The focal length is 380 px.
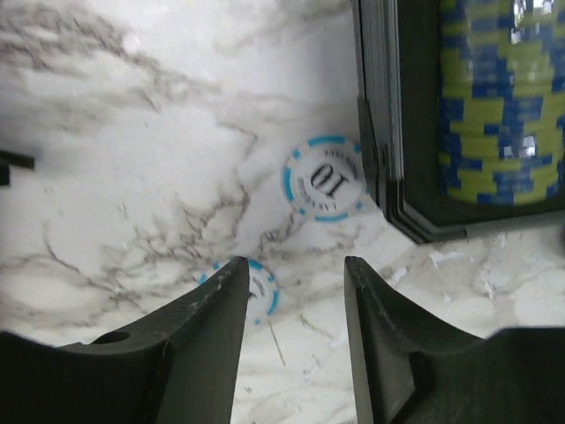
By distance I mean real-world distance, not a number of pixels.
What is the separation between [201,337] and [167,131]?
0.341ft

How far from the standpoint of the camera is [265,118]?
164 millimetres

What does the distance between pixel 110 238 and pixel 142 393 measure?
13.9cm

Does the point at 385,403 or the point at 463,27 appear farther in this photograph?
the point at 463,27

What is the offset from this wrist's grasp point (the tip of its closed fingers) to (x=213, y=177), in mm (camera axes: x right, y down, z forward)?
(-37, -36, 25)

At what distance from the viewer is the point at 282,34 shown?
15.2 centimetres

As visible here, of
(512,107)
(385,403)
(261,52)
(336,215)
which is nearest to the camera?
(385,403)

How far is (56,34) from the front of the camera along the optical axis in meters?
0.152

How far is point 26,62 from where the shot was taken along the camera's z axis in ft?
0.512

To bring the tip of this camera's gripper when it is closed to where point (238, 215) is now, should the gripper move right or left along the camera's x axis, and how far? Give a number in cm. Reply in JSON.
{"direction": "left", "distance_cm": 2.6}

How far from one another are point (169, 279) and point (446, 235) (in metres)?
0.131

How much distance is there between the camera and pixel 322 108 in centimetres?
16.3

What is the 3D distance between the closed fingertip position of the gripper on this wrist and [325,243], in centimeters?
4.0

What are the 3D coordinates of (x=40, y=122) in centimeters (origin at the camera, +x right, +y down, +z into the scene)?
(-9.8, -3.6, 16.4)

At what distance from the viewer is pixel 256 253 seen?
0.616ft

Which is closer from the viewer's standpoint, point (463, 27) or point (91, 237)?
point (463, 27)

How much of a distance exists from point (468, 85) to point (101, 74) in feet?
0.447

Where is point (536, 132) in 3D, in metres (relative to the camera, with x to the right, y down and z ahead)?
(0.070, -0.022, 0.099)

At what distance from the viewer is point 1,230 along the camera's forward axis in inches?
7.16

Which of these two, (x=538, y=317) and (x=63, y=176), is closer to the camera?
(x=63, y=176)

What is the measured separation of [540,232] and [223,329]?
17.0 cm

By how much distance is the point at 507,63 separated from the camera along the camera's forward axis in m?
0.094

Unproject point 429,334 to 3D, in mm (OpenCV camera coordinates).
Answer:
(29, 24, 72)

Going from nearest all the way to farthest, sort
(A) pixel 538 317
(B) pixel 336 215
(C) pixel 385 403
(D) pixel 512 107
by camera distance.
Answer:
(C) pixel 385 403
(D) pixel 512 107
(B) pixel 336 215
(A) pixel 538 317

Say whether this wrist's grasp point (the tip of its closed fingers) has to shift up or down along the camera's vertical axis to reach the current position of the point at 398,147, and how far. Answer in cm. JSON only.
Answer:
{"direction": "up", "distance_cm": 4.0}

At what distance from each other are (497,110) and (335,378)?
6.89 inches

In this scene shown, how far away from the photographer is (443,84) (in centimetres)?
10.8
